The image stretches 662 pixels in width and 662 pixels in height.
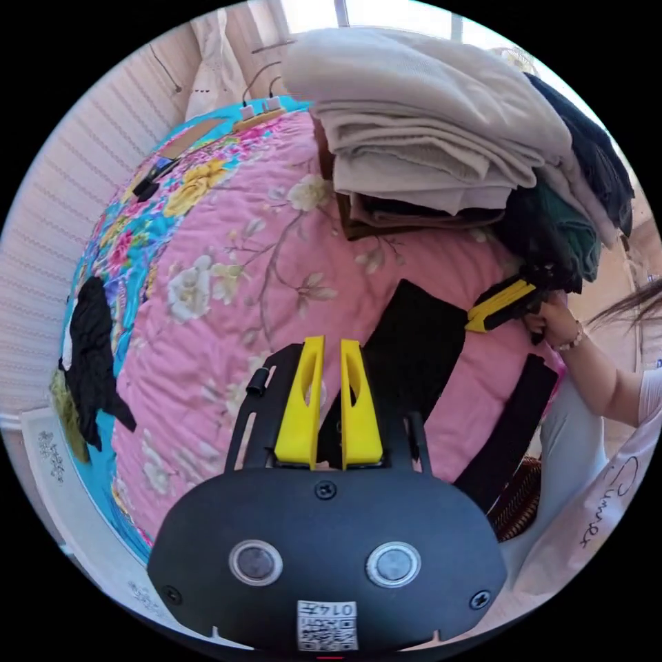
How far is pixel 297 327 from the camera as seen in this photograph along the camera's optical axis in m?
0.306

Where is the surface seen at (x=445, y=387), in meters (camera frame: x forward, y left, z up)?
(0.270, -0.176, -0.077)

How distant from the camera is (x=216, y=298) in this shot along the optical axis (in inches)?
12.42

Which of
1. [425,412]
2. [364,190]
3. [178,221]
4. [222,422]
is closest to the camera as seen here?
[364,190]

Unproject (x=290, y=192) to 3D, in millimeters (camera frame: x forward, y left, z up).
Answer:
(332, 89, 303)

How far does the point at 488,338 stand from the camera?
0.887ft

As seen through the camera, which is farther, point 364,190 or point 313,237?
point 313,237

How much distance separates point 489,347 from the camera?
10.57 inches

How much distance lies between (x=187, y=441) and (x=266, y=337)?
288 millimetres

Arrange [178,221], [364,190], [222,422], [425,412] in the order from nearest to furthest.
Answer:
[364,190] < [425,412] < [222,422] < [178,221]

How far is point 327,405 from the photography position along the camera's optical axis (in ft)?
0.948

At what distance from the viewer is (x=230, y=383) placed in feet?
1.007

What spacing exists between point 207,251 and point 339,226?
10.74 inches

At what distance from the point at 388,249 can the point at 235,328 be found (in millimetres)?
297

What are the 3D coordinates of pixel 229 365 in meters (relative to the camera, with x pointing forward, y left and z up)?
(0.309, 0.180, -0.048)

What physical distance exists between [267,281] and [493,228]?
18.41 inches

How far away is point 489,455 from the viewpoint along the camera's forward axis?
0.238 meters

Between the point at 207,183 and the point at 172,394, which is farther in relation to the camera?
the point at 207,183

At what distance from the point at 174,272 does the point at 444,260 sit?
0.553 metres

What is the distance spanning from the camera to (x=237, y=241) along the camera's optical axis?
0.326 m

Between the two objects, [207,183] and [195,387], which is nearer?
[195,387]

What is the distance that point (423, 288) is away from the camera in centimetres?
29.3

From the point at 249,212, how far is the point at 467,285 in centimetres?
44.6
